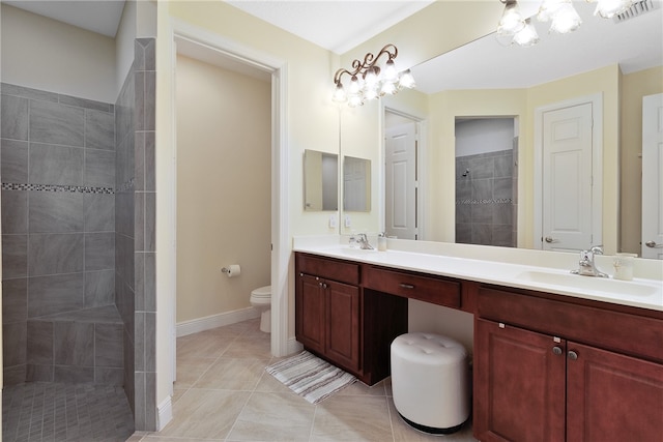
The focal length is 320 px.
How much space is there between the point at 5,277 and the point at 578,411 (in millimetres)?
3342

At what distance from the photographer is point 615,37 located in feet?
4.76

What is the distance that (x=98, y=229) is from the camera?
8.40ft

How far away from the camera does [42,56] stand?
2.36 m

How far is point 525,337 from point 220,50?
2.40 metres

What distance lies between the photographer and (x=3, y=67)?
221 centimetres

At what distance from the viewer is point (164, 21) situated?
66.4 inches

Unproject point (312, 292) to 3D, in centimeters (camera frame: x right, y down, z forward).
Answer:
(-14, 52, 231)

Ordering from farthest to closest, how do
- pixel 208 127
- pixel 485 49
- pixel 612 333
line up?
pixel 208 127 > pixel 485 49 > pixel 612 333

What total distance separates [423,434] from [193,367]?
159 centimetres

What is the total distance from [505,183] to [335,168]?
1.34 metres

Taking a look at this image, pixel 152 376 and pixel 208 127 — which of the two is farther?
pixel 208 127

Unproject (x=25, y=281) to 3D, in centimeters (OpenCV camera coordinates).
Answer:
(-219, 43, 226)

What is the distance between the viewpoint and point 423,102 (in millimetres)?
2203

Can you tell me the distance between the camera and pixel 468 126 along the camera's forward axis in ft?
6.45

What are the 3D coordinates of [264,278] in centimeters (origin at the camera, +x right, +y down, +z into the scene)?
(-72, 63, 341)

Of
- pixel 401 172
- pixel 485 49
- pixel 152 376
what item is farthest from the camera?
pixel 401 172

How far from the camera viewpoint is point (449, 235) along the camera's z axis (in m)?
2.07

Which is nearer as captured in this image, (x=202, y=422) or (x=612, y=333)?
(x=612, y=333)

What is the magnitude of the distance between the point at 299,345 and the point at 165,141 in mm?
1752

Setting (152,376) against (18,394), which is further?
(18,394)

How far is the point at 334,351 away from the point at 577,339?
4.63ft

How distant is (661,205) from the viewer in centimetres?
133
